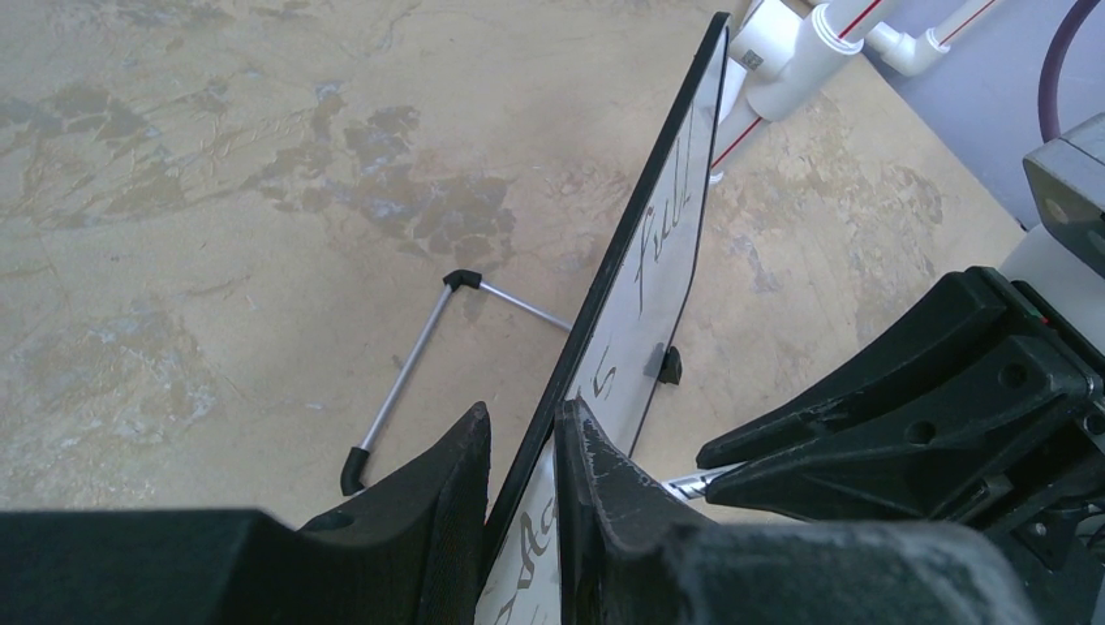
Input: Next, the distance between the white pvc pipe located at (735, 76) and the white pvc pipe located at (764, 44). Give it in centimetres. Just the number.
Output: 3
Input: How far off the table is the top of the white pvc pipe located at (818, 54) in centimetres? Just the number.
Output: 18
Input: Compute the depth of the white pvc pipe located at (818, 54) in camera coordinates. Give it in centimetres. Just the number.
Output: 30
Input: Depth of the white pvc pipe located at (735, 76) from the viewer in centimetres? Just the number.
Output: 34
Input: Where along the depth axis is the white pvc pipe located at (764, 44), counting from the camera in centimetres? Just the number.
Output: 31
